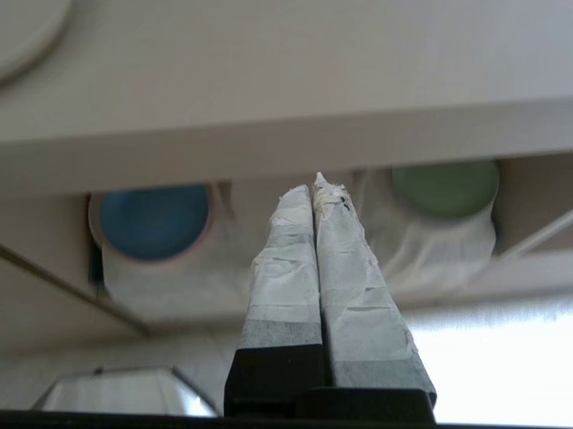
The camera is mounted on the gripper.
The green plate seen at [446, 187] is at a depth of 0.702 m.
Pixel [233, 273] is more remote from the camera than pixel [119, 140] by 0.398 m.
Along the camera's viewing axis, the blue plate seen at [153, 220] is 0.690 m out.
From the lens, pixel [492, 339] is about 1.078 m away.
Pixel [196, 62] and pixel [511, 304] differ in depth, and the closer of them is pixel [196, 62].
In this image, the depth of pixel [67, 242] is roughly 0.609 m.
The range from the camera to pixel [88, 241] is 0.678 m.
